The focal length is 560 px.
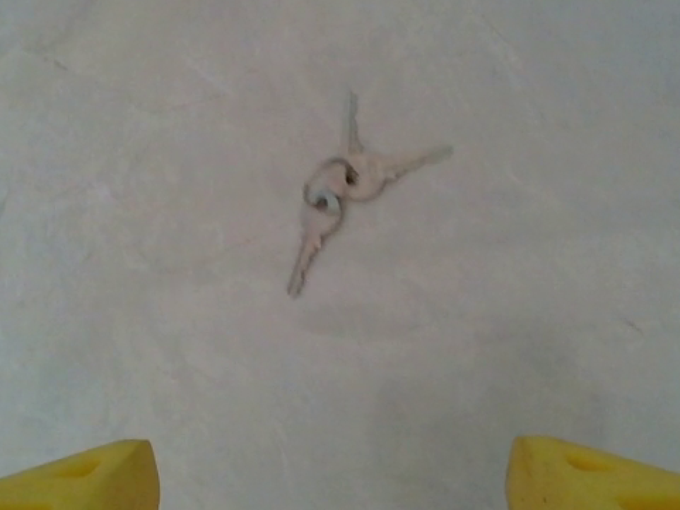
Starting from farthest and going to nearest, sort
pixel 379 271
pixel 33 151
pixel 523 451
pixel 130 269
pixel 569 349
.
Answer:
pixel 33 151 → pixel 130 269 → pixel 379 271 → pixel 569 349 → pixel 523 451

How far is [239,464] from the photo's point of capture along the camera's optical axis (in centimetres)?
19.4

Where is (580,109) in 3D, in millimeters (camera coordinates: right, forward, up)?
(77, 180, 47)

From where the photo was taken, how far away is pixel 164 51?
9.16 inches

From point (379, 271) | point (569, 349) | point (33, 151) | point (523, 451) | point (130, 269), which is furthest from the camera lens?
point (33, 151)

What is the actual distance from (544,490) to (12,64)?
0.287 m

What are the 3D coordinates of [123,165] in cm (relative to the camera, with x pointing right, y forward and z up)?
(-9.1, 23.0, 3.7)

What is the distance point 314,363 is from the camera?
192 mm

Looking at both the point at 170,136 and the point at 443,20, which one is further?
the point at 170,136

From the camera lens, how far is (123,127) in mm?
233

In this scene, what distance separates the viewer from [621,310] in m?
0.167

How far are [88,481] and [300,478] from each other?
0.405 feet

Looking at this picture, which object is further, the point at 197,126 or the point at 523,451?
the point at 197,126

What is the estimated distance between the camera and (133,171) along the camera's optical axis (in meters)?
0.228

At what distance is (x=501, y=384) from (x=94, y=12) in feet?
0.767

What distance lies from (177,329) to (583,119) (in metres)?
0.160

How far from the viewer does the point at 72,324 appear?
0.225 m

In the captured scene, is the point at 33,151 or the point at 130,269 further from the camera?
the point at 33,151

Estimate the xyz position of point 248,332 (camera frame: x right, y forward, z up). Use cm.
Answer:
(-3.4, 20.1, -2.8)

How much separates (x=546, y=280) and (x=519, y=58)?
2.96 inches

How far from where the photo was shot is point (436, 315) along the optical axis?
0.183m

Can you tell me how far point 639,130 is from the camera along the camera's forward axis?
0.173 metres
